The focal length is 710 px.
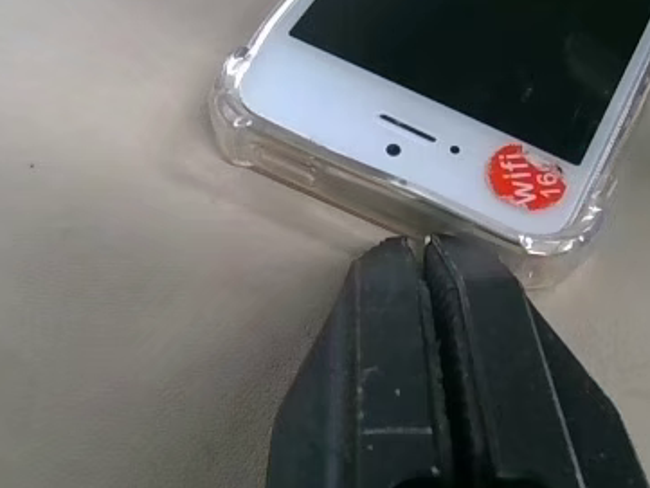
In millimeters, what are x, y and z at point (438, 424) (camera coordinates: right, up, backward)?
(10, -15, -61)

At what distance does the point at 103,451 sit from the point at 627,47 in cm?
9.8

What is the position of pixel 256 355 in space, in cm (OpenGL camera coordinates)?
(-0.9, -1.5, -9.7)

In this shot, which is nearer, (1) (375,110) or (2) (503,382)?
(2) (503,382)

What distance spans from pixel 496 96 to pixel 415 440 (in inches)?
2.54

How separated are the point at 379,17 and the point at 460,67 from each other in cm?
1.6

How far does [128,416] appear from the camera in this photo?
0.304ft

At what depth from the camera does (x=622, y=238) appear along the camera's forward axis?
0.357 ft

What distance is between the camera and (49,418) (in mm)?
92

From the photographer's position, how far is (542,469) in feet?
0.183

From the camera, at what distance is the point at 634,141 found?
11.6 centimetres

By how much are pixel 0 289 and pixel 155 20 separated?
0.052 metres

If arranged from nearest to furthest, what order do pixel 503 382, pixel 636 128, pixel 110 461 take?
pixel 503 382 < pixel 110 461 < pixel 636 128

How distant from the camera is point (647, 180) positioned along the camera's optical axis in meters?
0.113

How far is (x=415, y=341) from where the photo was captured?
2.70 inches

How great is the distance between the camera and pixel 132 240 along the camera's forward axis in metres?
0.104

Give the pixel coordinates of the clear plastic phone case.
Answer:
[254,144]

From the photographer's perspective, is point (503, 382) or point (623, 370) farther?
point (623, 370)
